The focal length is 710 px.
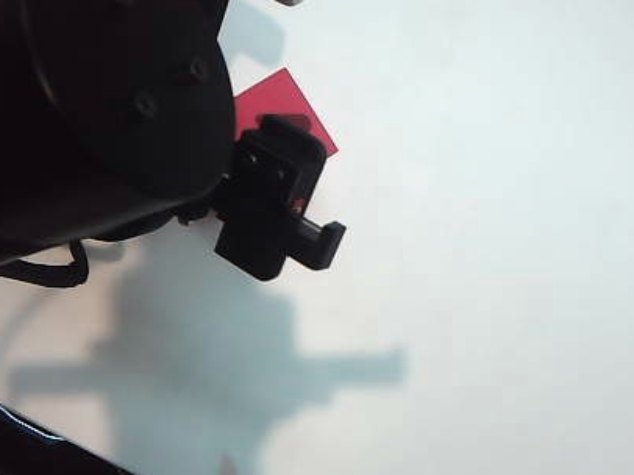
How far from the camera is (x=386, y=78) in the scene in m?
0.415

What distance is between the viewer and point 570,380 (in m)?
0.415

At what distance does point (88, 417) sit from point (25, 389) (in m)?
0.035

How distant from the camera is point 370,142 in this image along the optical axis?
410 mm

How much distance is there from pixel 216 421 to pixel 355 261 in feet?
0.380

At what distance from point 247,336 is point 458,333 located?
0.395ft

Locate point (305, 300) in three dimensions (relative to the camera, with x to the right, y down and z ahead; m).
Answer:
(-0.007, 0.035, 0.396)

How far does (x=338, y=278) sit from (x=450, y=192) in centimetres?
8.4

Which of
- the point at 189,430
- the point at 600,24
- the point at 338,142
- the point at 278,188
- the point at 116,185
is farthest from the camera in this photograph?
the point at 600,24

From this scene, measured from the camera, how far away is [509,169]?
16.57 inches

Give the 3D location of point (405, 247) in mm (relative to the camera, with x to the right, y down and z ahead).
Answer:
(51, 6, 407)

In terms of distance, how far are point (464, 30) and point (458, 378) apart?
0.205 m

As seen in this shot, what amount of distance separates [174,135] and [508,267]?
0.301m

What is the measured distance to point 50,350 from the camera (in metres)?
0.374

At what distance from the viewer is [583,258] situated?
423 mm

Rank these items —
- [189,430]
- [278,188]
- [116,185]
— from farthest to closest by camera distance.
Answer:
[189,430], [278,188], [116,185]

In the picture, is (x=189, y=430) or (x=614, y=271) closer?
(x=189, y=430)

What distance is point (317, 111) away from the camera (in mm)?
407

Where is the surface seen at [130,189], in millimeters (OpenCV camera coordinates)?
(-36, -9, 138)

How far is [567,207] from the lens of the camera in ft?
1.392

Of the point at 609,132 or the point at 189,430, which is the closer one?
the point at 189,430

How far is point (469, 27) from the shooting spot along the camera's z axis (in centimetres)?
42.5

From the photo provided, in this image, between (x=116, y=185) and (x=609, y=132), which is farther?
(x=609, y=132)
